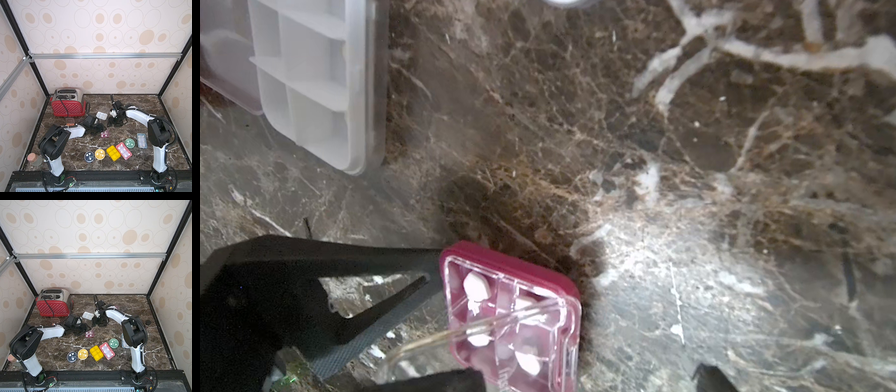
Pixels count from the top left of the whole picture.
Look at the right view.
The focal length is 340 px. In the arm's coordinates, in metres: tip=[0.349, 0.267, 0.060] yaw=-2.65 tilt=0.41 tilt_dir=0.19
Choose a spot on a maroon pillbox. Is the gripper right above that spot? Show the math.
Maroon pillbox: at (514, 329)
Where the gripper would land: (639, 290)
Offset right in the picture ≈ -0.047 m
Offset up in the picture ≈ -0.017 m
Picture right, in the arm's axes = (cos(yaw), sin(yaw)) = (cos(-2.65), sin(-2.65)) = (-0.882, -0.472)
Picture up, in the arm's axes = (-sin(yaw), cos(yaw)) = (0.472, -0.882)
Move = offset right × picture right + offset up × picture up = -0.047 × (-0.882, -0.472) + (-0.017) × (0.472, -0.882) = (0.033, 0.037) m
Goal = tip + move = (0.349, 0.267) + (0.033, 0.037) = (0.382, 0.304) m
Distance to move = √(0.033² + 0.037²) = 0.050 m
Lined up (within 0.02 m)? 0.050 ≥ 0.02, so no
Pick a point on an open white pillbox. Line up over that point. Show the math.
Open white pillbox: at (312, 54)
Where the gripper would land: (639, 290)
Offset right in the picture ≈ -0.147 m
Offset up in the picture ≈ 0.083 m
Picture right, in the arm's axes = (cos(yaw), sin(yaw)) = (cos(-2.65), sin(-2.65)) = (-0.882, -0.472)
Picture up, in the arm's axes = (-sin(yaw), cos(yaw)) = (0.472, -0.882)
Move = offset right × picture right + offset up × picture up = -0.147 × (-0.882, -0.472) + 0.083 × (0.472, -0.882) = (0.169, -0.004) m
Goal = tip + move = (0.349, 0.267) + (0.169, -0.004) = (0.518, 0.263) m
Distance to move = √(0.169² + (-0.004)²) = 0.169 m
Lined up before the move (within 0.02 m)? 0.169 ≥ 0.02, so no
